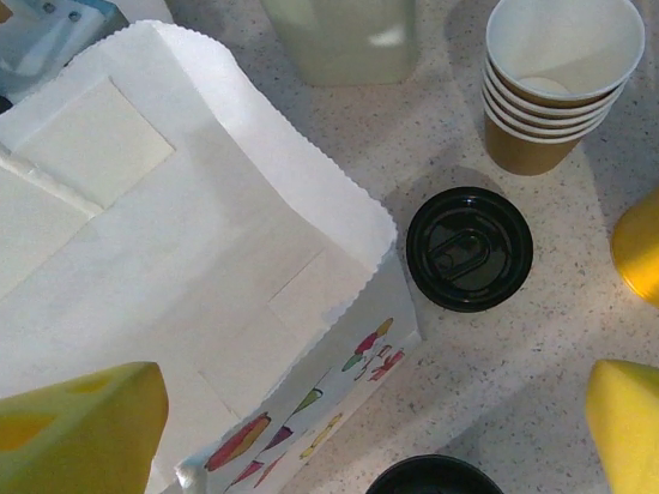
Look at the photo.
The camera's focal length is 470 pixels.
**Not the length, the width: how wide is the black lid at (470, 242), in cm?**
Approx. 8.9 cm.

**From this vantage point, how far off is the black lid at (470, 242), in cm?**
Approx. 35.2 cm.

